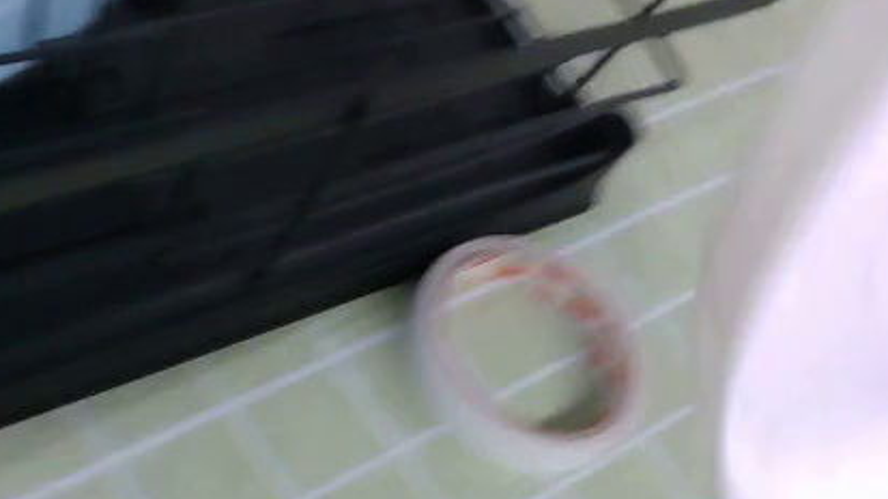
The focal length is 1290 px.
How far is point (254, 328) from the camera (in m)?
0.448
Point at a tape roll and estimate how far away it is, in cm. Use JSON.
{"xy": [542, 452], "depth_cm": 46.0}
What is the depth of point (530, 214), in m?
0.514
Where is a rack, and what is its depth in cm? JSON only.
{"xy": [314, 104], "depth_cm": 34.0}
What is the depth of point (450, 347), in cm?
48.6
